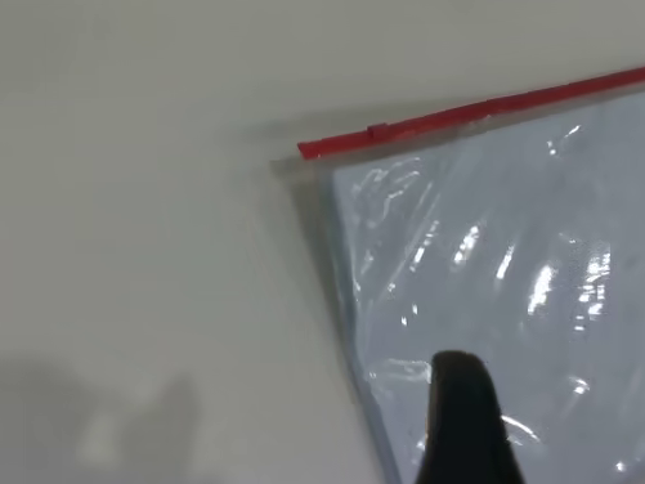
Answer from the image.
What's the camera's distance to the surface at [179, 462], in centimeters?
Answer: 38.2
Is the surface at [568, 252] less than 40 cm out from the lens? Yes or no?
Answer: No
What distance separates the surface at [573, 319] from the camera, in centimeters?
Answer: 47.4
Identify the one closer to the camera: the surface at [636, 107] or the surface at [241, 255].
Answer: surface at [241, 255]
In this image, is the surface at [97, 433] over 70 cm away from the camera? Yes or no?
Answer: No
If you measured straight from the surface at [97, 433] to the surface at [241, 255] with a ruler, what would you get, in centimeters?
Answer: 11.2
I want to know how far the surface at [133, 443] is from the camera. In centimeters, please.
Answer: 37.6
